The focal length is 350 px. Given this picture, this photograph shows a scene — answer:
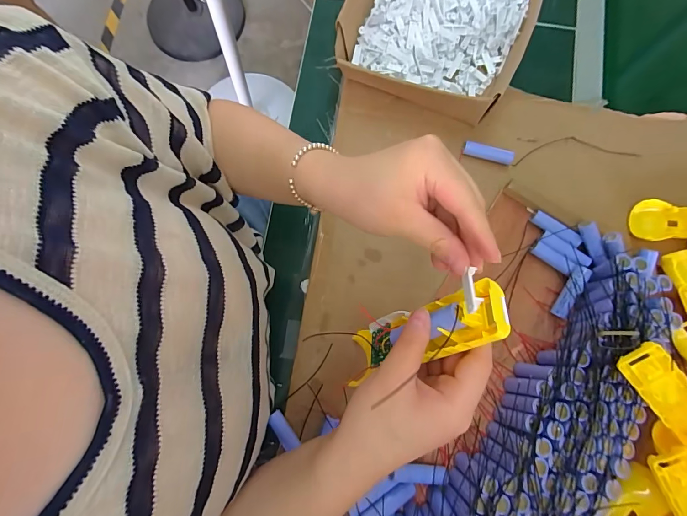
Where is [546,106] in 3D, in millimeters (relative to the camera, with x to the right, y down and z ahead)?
(290, -216, 503)

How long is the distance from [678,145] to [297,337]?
0.584 metres

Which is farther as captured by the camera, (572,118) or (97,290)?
(572,118)

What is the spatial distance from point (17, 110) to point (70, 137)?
0.96 inches

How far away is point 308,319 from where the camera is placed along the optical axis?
1.469 ft

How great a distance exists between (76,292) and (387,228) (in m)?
0.185

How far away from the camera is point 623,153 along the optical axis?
487 millimetres

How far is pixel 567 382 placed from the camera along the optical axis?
36.0cm

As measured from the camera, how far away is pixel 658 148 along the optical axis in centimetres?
48.6

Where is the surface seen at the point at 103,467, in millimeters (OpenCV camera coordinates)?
(-124, 108, 182)

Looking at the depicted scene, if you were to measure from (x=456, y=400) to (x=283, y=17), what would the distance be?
1625 millimetres

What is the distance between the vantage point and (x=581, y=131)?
489 mm

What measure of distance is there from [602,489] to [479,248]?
310mm

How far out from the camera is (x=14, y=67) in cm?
18.3

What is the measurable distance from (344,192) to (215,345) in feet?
0.483

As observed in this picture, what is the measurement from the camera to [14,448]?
15.3 centimetres

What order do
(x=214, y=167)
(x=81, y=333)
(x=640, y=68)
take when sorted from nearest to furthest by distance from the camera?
(x=81, y=333), (x=214, y=167), (x=640, y=68)

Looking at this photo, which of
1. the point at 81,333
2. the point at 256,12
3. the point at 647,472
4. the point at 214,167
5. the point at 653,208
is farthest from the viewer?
the point at 256,12

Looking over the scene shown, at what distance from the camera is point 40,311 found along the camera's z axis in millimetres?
173

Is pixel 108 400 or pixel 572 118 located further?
pixel 572 118

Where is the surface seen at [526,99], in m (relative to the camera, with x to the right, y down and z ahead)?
(0.265, -0.229, 0.508)

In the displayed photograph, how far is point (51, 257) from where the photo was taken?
0.181 metres

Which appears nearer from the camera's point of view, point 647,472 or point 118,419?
point 118,419
